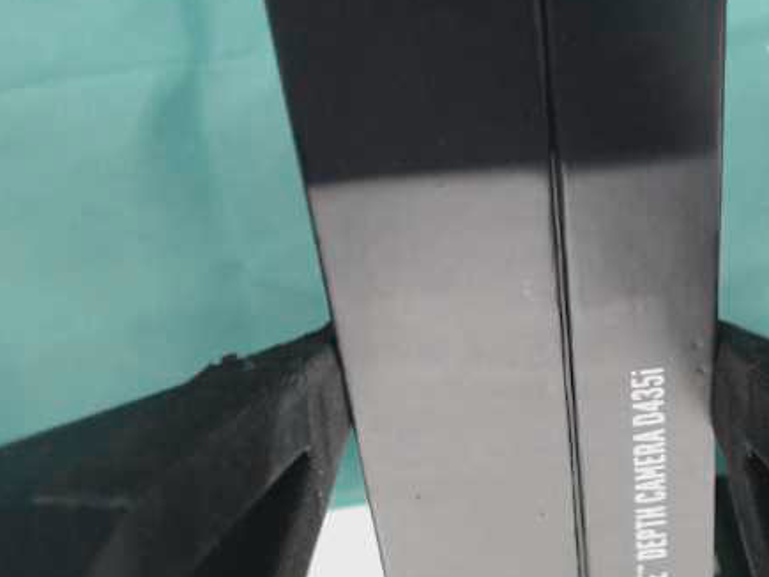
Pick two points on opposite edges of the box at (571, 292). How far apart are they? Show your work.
True size ≈ 5.1 cm
Edge pixels: (327, 292), (716, 292)
Size in pixels = 716 - 327 = 389 px
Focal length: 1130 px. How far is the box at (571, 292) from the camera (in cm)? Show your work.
Distance from the camera = focal length · true size / size in pixels = 1130 · 5.1 / 389 = 14.8 cm
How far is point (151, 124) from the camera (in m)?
0.451
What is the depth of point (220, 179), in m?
0.464
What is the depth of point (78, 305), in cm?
48.7
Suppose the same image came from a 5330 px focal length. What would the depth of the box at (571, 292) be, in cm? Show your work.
Distance from the camera = focal length · true size / size in pixels = 5330 · 5.1 / 389 = 69.9 cm
